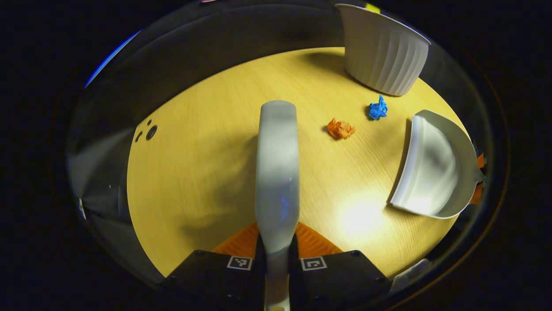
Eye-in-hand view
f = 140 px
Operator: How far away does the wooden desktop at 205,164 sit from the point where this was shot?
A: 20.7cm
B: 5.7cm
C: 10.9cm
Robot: A: 20.7cm
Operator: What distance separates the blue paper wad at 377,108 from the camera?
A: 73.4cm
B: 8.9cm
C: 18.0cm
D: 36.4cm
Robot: C: 18.0cm
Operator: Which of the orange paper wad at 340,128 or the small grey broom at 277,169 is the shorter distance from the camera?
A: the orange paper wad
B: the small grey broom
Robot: B: the small grey broom
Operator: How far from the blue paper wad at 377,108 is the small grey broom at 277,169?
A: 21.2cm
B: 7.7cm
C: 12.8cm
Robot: A: 21.2cm
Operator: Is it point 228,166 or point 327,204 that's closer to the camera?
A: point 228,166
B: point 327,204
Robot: B: point 327,204
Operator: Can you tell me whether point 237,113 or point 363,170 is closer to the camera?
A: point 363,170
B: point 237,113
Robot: A: point 363,170
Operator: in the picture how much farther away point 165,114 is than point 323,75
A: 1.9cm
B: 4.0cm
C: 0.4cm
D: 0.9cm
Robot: B: 4.0cm
